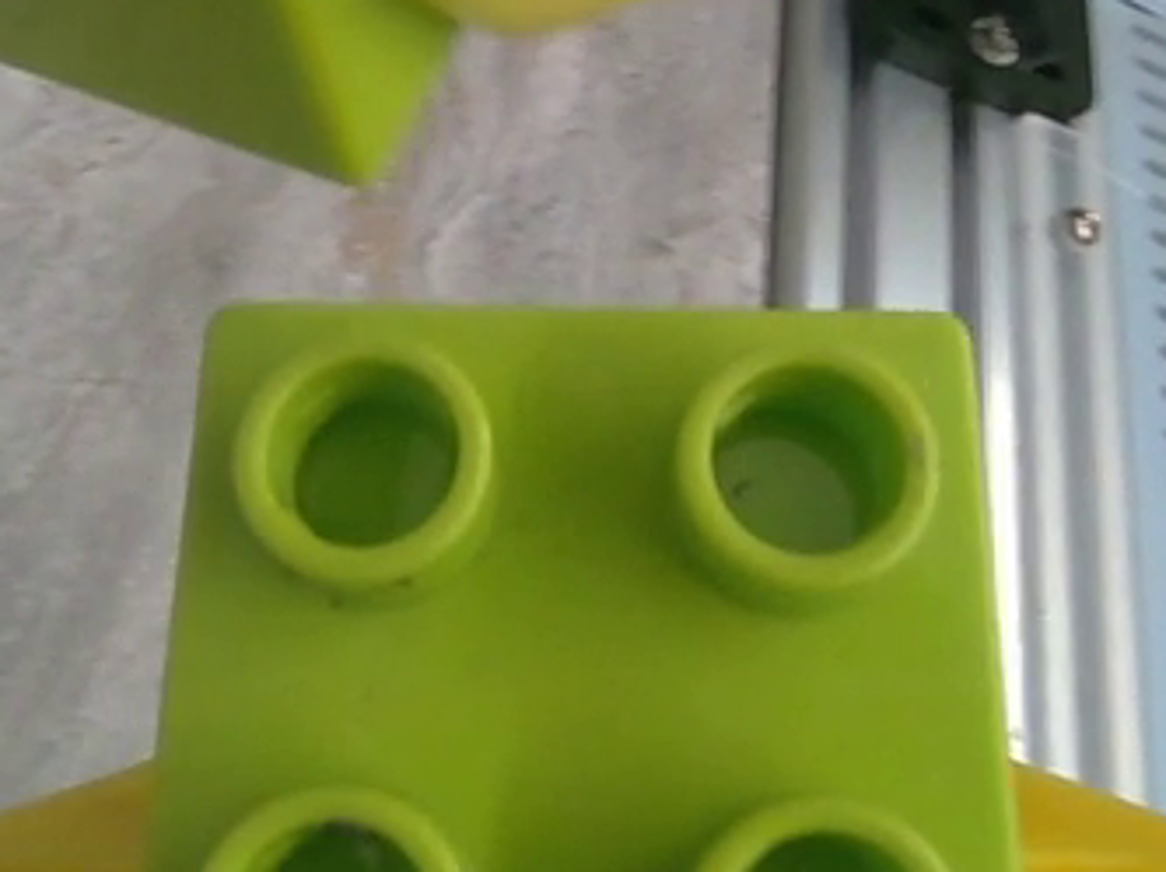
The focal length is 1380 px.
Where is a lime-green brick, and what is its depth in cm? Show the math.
Position in the image: (583, 730)
Opposite edges: (162, 714), (999, 714)
Apparent span = 999 - 162 = 837 px
Real span ≈ 3.2 cm
Distance from the camera = focal length × real span / apparent span = 1380 × 3.2 / 837 = 5.3 cm
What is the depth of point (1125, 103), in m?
0.367
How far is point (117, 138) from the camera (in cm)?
24.0
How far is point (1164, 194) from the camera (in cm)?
35.9
